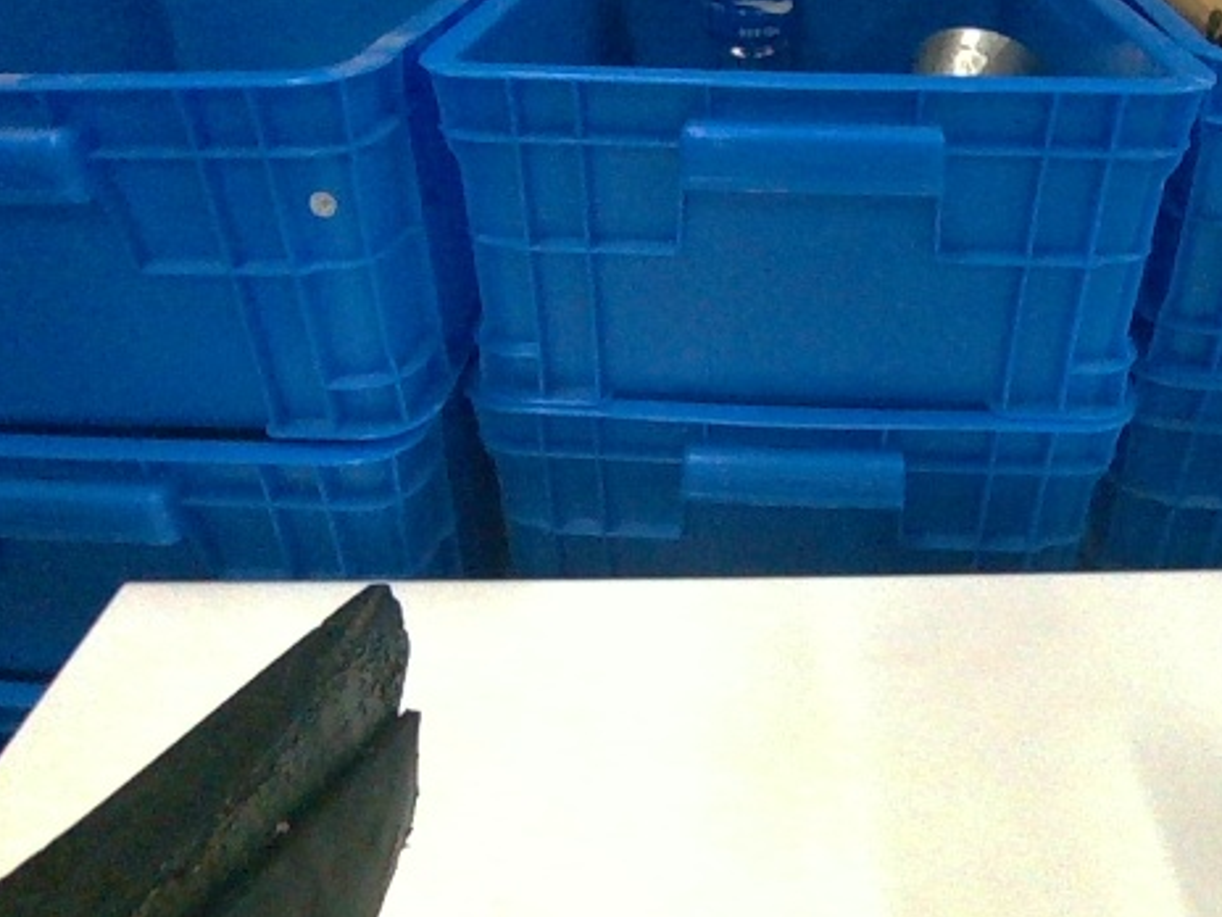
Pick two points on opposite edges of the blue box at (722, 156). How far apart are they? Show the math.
True span: about 29.0 cm
Edges: (457, 151), (1171, 166)
Span in pixels = sqrt((1171 - 457)^2 + (166 - 151)^2) = 714 px
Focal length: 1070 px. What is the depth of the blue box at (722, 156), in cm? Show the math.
Depth = focal length * true span / span in pixels = 1070 * 29.0 / 714 = 43.5 cm
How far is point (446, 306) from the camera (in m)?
0.488
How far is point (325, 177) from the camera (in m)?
0.404
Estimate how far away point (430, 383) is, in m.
0.482
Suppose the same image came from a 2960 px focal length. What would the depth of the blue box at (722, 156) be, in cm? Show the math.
Depth = focal length * true span / span in pixels = 2960 * 29.0 / 714 = 120.2 cm
